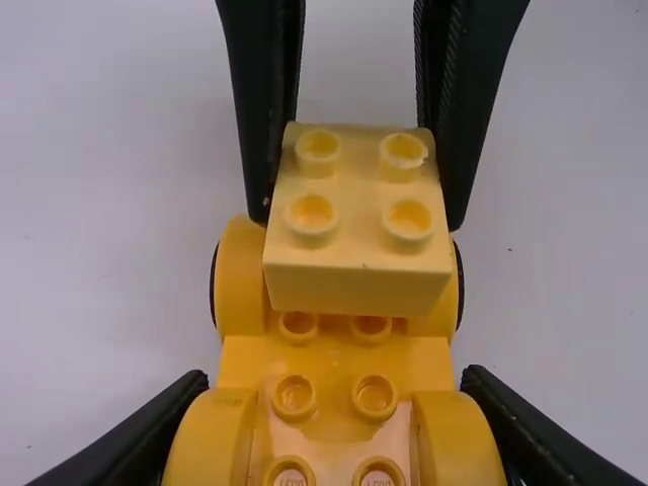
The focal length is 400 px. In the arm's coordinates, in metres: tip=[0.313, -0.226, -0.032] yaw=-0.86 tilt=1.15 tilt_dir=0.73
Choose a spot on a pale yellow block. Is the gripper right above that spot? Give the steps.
Pale yellow block: at (359, 277)
Going straight down, the gripper lands at: (334, 390)
Gap right in the image ≈ 0.007 m
Gap up in the image ≈ 0.006 m
Image right, in the arm's axes = (cos(yaw), sin(yaw)) = (cos(-0.86), sin(-0.86)) = (0.652, -0.758)
Image up, in the arm's axes = (-sin(yaw), cos(yaw)) = (0.758, 0.652)
Move = gap right × image right + gap up × image up = 0.007 × (0.652, -0.758) + 0.006 × (0.758, 0.652) = (0.009, -0.001) m
Goal = tip + move = (0.313, -0.226) + (0.009, -0.001) = (0.322, -0.227) m
Length of the move = √(0.009² + (-0.001)²) = 0.009 m
Lined up (within 0.02 m)? 0.009 < 0.02, so yes
